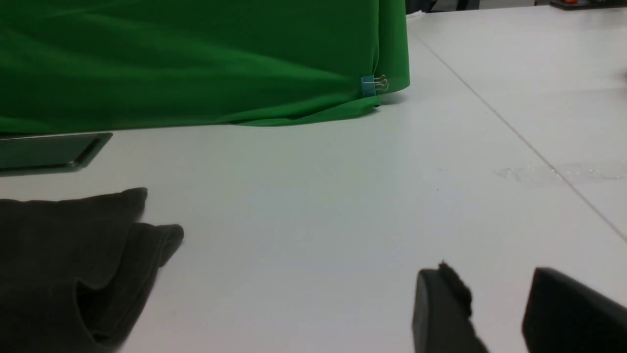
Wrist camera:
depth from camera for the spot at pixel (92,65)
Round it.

25 inches.

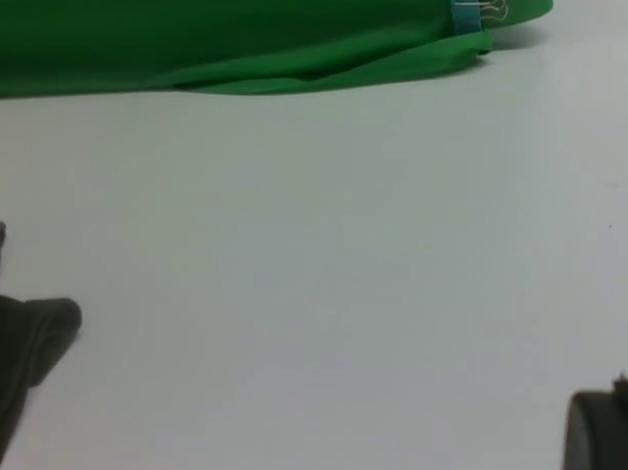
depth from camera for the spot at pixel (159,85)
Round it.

27 inches.

